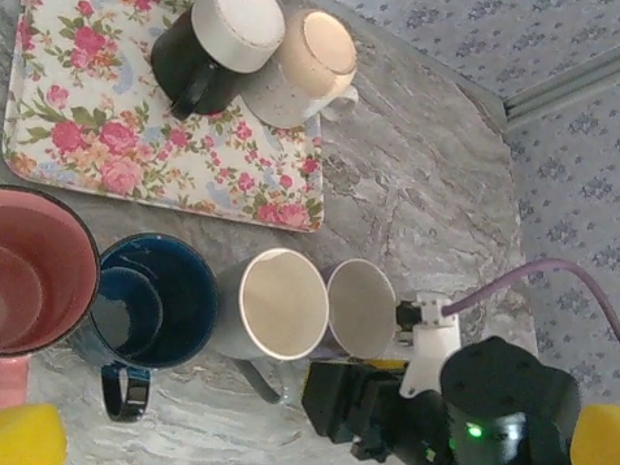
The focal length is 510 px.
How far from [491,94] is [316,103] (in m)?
0.522

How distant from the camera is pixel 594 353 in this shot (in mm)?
779

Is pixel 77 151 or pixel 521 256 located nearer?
pixel 77 151

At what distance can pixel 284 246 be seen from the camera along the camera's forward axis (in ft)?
1.686

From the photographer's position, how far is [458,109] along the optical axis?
2.602ft

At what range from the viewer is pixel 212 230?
18.37 inches

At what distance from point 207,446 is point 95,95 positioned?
0.305 meters

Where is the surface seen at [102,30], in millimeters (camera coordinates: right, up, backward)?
(-180, 175, -442)

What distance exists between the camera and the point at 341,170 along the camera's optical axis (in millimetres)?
594

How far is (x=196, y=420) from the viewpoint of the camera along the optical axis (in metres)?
0.414

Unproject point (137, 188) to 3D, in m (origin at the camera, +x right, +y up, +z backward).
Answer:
(-0.145, 0.036, -0.429)

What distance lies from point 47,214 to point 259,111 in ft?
0.915

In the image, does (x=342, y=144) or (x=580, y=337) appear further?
(x=580, y=337)

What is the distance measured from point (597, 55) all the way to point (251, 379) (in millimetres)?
765

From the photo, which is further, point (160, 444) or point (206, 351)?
point (206, 351)

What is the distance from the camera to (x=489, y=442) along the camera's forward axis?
0.869 feet

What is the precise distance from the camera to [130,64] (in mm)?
451
